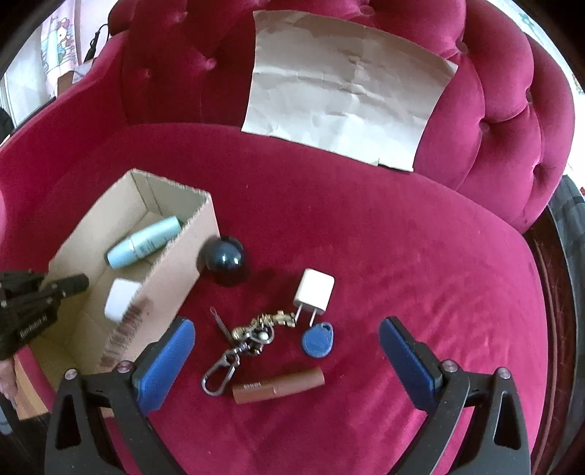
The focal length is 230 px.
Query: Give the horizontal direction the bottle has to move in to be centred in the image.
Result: Right.
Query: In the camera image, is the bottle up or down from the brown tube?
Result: Up.
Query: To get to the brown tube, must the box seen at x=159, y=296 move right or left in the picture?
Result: Right.
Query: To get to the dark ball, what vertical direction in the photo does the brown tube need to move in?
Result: Up.
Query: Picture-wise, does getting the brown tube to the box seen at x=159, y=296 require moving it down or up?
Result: Up.
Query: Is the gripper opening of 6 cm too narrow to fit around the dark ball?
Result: No.
